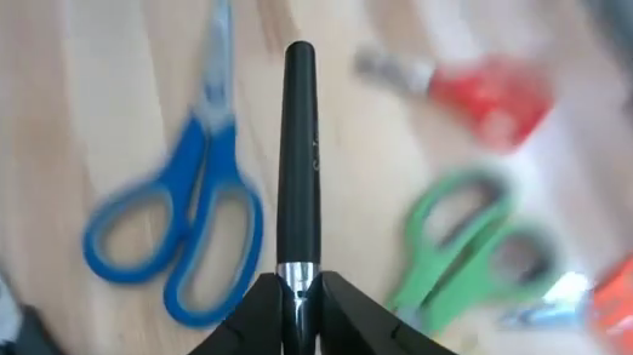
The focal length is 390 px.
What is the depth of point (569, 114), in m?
0.257
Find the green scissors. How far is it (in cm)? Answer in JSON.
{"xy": [454, 279], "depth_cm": 19.8}
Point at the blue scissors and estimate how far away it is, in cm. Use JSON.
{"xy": [209, 132], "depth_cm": 19.9}
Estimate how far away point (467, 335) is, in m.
0.193
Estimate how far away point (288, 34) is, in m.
0.240
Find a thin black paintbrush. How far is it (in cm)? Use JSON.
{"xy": [297, 177], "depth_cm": 10.5}
